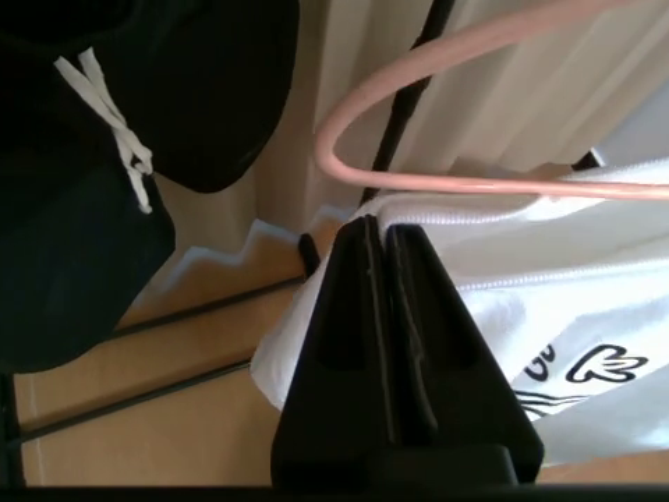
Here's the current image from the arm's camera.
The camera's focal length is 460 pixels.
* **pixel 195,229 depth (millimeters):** 1056
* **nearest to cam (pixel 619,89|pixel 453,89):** pixel 453,89
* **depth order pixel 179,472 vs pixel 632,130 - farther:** pixel 632,130
